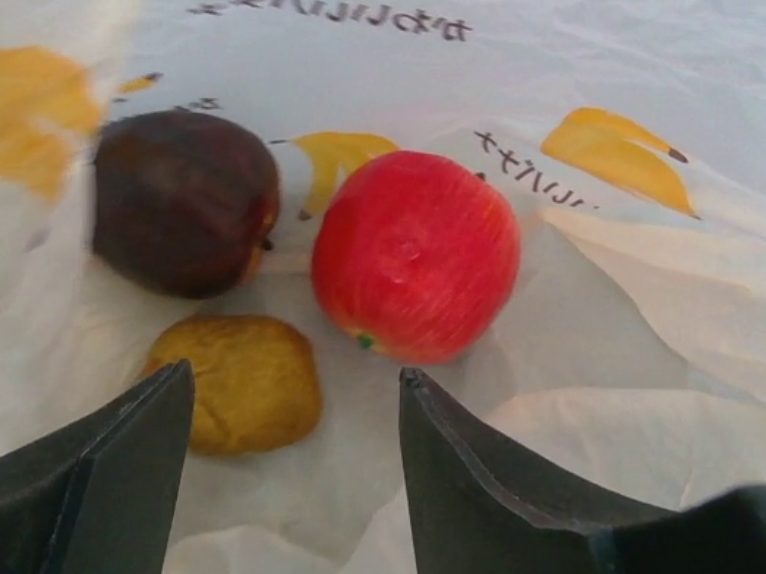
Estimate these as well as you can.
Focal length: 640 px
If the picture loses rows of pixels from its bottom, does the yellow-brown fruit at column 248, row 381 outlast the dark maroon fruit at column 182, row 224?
No
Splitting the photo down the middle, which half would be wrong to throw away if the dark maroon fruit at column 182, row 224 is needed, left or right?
Left
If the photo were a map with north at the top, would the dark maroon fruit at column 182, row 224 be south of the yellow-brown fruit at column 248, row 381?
No
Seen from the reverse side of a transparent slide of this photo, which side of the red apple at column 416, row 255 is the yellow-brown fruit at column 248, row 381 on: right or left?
Right
